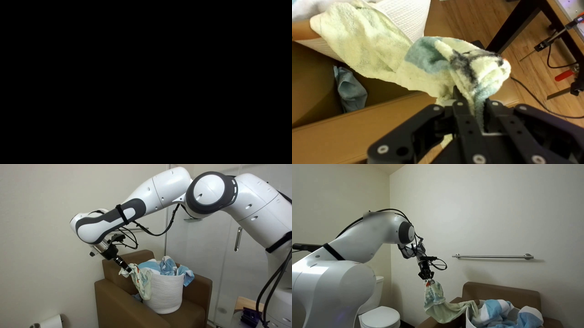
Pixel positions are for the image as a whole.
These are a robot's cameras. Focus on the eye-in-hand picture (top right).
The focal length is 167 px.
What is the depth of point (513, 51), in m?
1.360
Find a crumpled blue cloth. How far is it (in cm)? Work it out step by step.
Position in the image: (351, 89)
Opposite edges: (337, 90), (360, 83)
Apparent span = sqrt((360 - 337)^2 + (90 - 83)^2) = 24 px
True span ≈ 9.0 cm
Distance = focal length * true span / apparent span = 167 * 9.0 / 24 = 62.6 cm
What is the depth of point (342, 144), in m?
0.359
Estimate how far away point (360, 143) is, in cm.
36.4
